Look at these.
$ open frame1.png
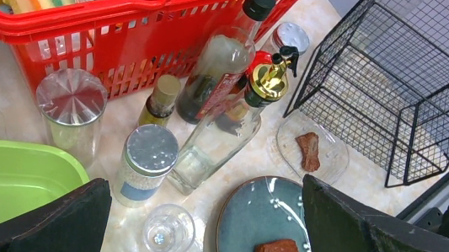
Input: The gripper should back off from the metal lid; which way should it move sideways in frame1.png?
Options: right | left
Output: right
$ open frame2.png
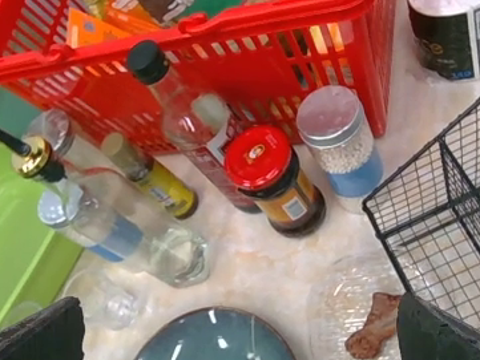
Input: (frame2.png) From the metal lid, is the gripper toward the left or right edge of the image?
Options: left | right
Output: left
